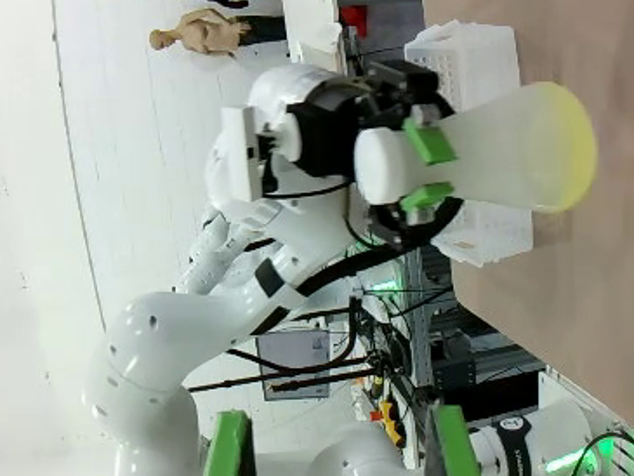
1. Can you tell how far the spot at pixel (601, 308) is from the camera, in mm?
588 millimeters
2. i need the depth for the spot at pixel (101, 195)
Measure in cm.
461.4 centimeters
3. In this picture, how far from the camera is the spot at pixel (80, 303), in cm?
470.5 centimeters
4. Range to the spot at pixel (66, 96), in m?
4.443 meters
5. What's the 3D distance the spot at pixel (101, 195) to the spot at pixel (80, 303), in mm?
868 millimeters
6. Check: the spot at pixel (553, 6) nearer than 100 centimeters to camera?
yes
